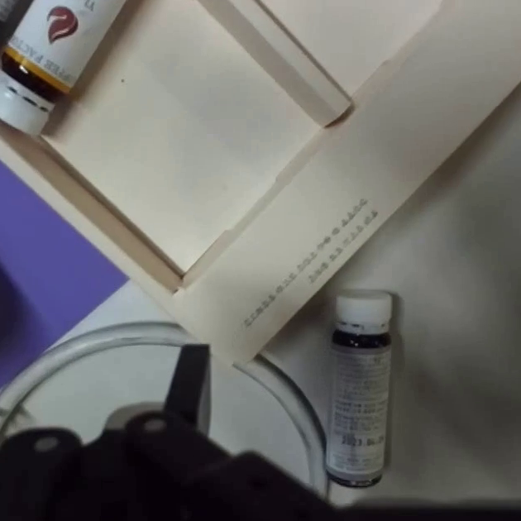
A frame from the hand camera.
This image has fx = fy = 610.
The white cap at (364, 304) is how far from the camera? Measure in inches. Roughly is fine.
I'd estimate 9 in.

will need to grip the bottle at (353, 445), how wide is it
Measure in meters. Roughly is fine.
The bottle at (353, 445): about 0.02 m.

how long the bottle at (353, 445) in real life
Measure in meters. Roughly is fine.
It comes to about 0.08 m.

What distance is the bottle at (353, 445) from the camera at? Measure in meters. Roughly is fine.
The depth is 0.24 m.

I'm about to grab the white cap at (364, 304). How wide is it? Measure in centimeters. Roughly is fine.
2 cm

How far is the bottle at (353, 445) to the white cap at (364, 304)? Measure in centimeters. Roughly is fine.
My estimate is 6 cm.

